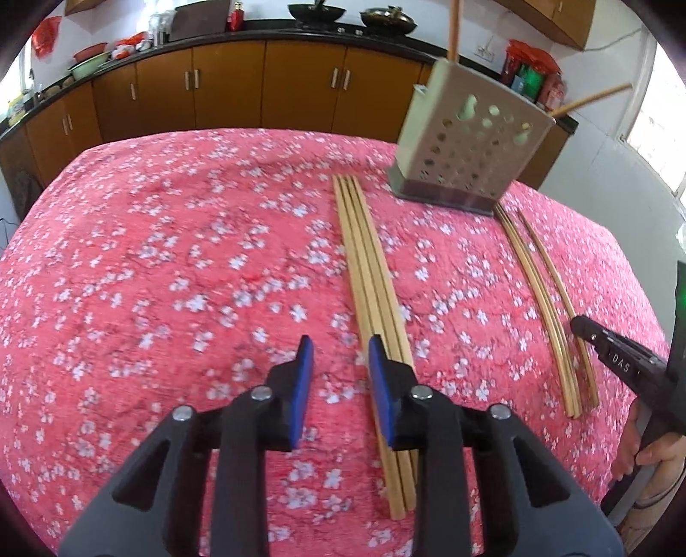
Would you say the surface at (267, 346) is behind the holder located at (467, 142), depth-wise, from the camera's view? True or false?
False
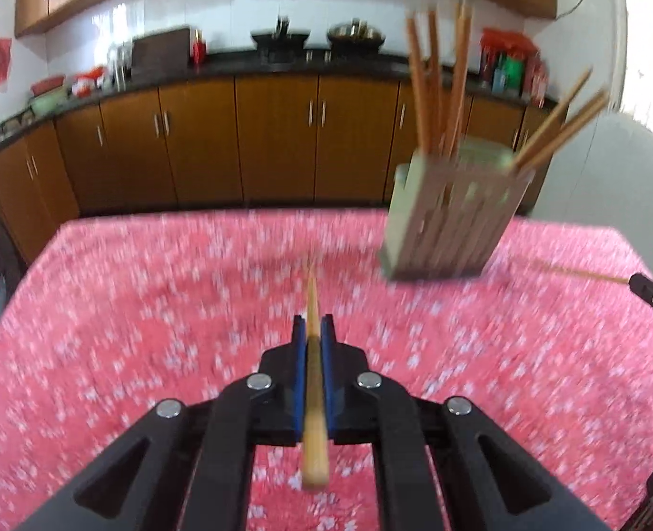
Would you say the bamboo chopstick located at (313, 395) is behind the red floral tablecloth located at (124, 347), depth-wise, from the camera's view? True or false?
False
